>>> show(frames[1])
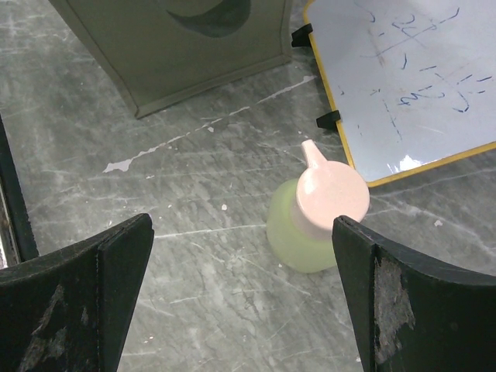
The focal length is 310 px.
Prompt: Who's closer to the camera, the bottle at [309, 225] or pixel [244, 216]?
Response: Closer: the bottle at [309, 225]

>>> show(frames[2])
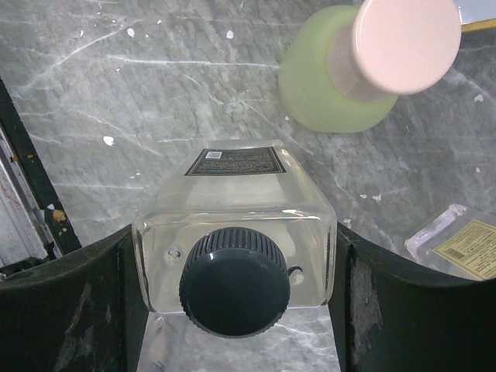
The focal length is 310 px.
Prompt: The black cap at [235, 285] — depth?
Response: The camera is 0.092 m from the black cap at [235, 285].

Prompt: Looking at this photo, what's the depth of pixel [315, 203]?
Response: 0.115 m.

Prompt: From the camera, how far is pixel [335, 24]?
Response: 0.167 m.

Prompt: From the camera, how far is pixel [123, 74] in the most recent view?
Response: Approximately 0.296 m.

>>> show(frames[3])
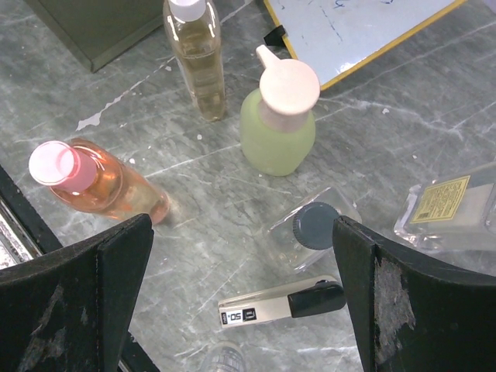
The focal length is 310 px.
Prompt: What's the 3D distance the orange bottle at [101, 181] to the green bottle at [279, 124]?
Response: It's about 0.148 m.

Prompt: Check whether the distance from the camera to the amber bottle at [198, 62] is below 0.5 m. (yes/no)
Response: yes

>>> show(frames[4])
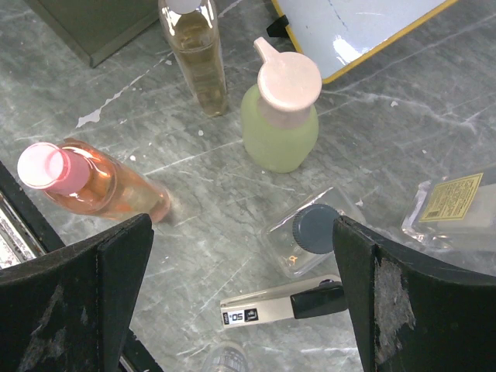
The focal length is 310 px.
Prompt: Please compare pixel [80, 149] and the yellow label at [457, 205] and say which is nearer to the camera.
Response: Pixel [80, 149], by the look of it.

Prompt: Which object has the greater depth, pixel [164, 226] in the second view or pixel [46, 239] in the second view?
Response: It would be pixel [46, 239] in the second view.

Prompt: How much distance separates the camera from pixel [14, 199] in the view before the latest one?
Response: Somewhere near 0.398 m.

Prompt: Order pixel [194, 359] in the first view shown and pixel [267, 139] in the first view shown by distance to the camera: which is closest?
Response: Pixel [194, 359] in the first view shown is closest.

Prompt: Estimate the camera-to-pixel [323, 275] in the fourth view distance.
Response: Around 0.379 m.

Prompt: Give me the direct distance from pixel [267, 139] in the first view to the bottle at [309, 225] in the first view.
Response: Looks like 0.230 m.

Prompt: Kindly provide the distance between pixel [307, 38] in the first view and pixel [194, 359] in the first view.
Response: I get 0.444 m.

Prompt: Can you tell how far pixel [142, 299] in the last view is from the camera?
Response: Pixel [142, 299] in the last view sits about 0.373 m away.

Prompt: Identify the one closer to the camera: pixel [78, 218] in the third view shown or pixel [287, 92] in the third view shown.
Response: Pixel [287, 92] in the third view shown is in front.

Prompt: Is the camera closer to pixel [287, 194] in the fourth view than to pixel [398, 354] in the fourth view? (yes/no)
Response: no

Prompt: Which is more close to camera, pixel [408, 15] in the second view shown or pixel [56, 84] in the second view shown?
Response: The nearer one is pixel [408, 15] in the second view shown.

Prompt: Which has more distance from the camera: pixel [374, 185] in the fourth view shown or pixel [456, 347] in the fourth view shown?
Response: The farther one is pixel [374, 185] in the fourth view shown.

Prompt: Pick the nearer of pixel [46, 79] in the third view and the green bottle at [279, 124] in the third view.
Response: The green bottle at [279, 124] in the third view, by the look of it.

